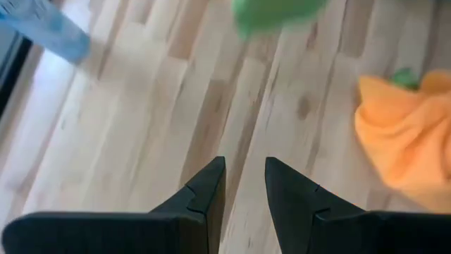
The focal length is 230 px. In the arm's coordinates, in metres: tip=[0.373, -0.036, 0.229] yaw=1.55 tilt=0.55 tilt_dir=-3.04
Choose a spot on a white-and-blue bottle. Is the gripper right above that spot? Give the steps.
White-and-blue bottle: at (33, 16)
Going straight down, the gripper lands at: (246, 173)
Error right in the image ~ -0.262 m
Error up in the image ~ 0.191 m
Image right, in the arm's axes = (cos(yaw), sin(yaw)) = (cos(1.55), sin(1.55)) = (0.021, 1.000)
Image up, in the arm's axes = (-sin(yaw), cos(yaw)) = (-1.000, 0.021)
Move = error right * image right + error up * image up = -0.262 * (0.021, 1.000) + 0.191 * (-1.000, 0.021) = (-0.197, -0.258) m
New position = tip + move = (0.373, -0.036) + (-0.197, -0.258) = (0.176, -0.294) m
Distance to move = sqrt((-0.197)**2 + (-0.258)**2) = 0.325 m
Lined up (within 0.02 m)? 0.325 >= 0.02, so no
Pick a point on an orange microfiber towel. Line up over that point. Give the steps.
Orange microfiber towel: at (403, 116)
Going straight down, the gripper lands at: (246, 173)
Error right in the image ~ 0.195 m
Error up in the image ~ 0.066 m
Image right, in the arm's axes = (cos(yaw), sin(yaw)) = (cos(1.55), sin(1.55)) = (0.021, 1.000)
Image up, in the arm's axes = (-sin(yaw), cos(yaw)) = (-1.000, 0.021)
Move = error right * image right + error up * image up = 0.195 * (0.021, 1.000) + 0.066 * (-1.000, 0.021) = (-0.062, 0.196) m
New position = tip + move = (0.373, -0.036) + (-0.062, 0.196) = (0.311, 0.160) m
Distance to move = sqrt((-0.062)**2 + 0.196**2) = 0.206 m
Already lined up (within 0.02 m)? 0.206 >= 0.02, so no
